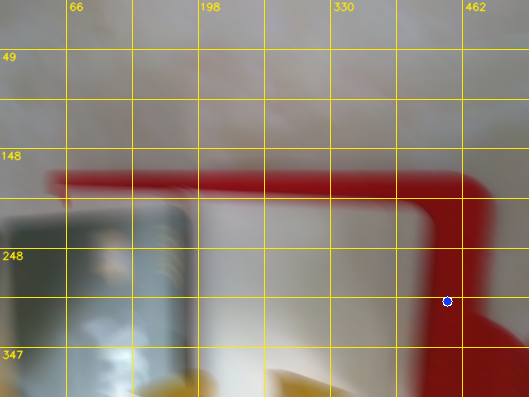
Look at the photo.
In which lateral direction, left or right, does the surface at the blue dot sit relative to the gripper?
right
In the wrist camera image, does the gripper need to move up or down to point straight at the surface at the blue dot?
up
